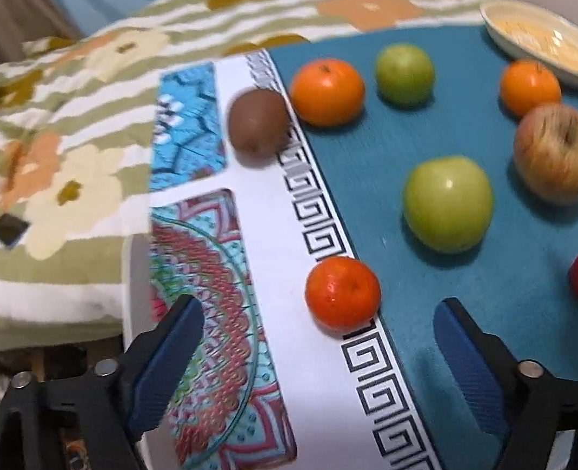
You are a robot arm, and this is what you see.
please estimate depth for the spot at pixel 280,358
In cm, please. ~17.1cm
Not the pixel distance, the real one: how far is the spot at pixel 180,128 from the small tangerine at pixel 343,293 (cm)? ~21.3cm
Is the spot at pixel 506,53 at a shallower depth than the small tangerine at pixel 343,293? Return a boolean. false
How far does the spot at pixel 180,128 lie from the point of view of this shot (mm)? ~278mm
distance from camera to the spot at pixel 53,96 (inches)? ~28.4in
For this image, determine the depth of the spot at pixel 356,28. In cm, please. ~67.2cm
